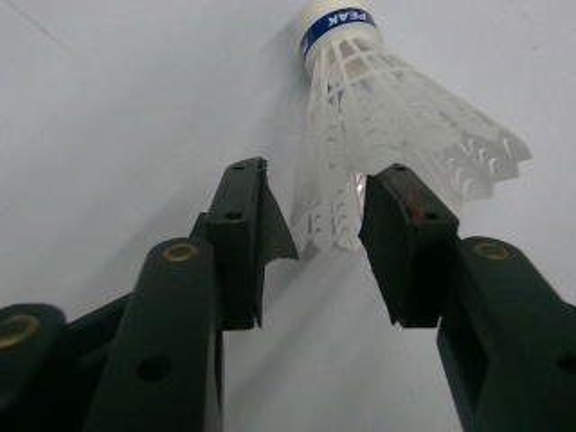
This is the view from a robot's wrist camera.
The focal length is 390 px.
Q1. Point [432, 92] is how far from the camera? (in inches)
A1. 3.7 in

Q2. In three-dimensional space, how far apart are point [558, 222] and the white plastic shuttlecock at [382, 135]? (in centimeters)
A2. 10.1 cm

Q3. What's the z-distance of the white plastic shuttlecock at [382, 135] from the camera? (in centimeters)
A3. 8.3 cm

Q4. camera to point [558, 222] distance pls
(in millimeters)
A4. 141 mm

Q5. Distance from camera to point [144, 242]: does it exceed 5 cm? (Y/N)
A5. Y

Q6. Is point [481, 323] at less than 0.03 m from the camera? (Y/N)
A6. N

